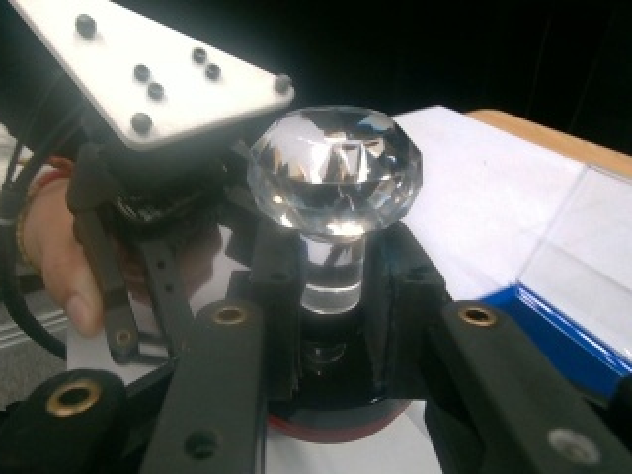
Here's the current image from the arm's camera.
Tell me the distance from the viewpoint to the stamp at (330, 186). Use centimeters.
7.2
Which is farther away in this picture, point (532, 125) or point (623, 151)?
point (623, 151)
Given 30 centimeters, is point (83, 200) nearer the camera than that? Answer yes or no.
yes
Length of the straight line joining point (593, 182) and the stamp at (330, 186), in centimeters?
44.0
please estimate depth for point (544, 46)
Use centimeters.
124.6
is point (593, 182) further away than 20 centimeters from cam
Answer yes or no.
yes
What's the distance to point (482, 129) from the camera position, in centimeters?
53.9
